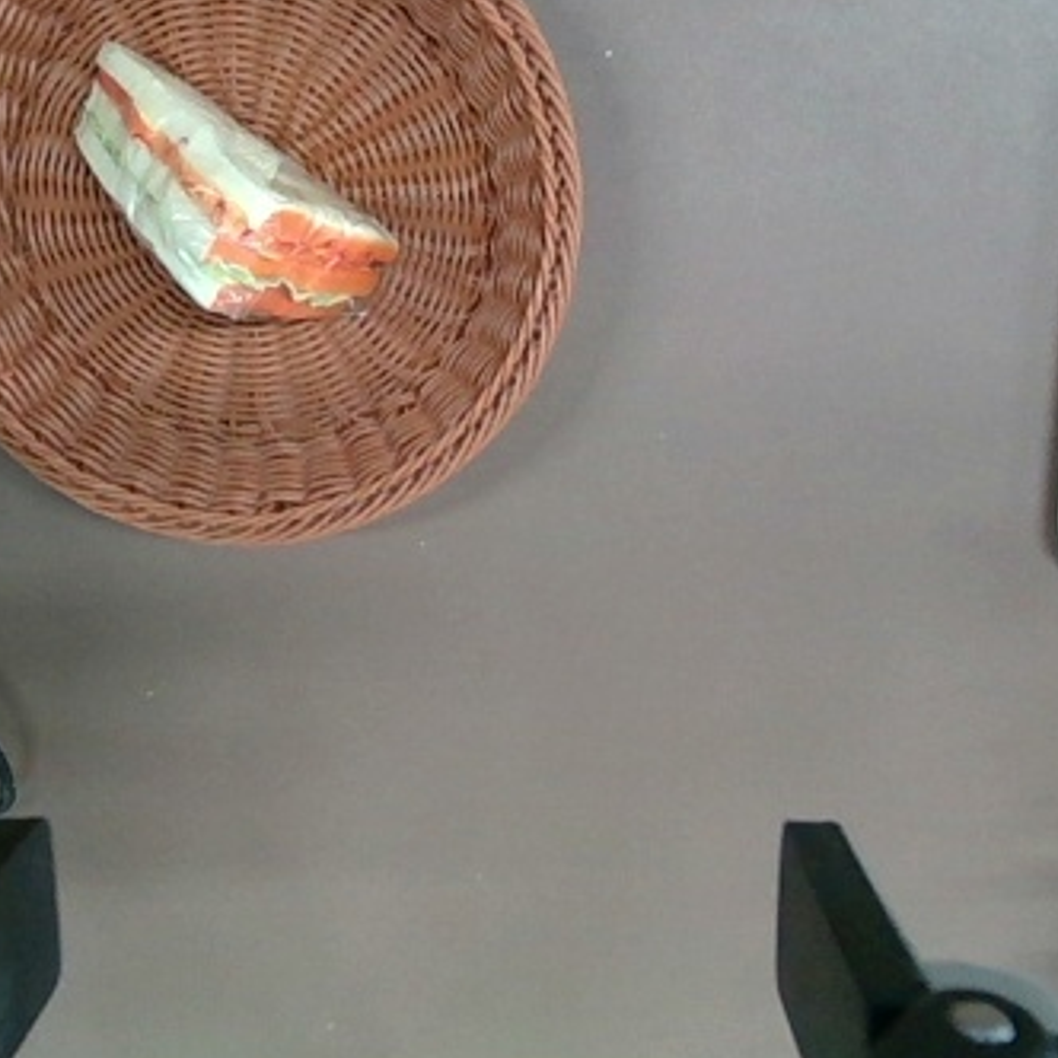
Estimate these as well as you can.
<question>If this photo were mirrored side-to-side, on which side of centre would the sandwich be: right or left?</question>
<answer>right</answer>
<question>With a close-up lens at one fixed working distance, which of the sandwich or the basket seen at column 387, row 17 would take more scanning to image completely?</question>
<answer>the basket</answer>
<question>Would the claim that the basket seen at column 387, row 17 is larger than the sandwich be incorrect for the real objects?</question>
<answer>no</answer>
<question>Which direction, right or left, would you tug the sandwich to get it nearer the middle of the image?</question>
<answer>right</answer>
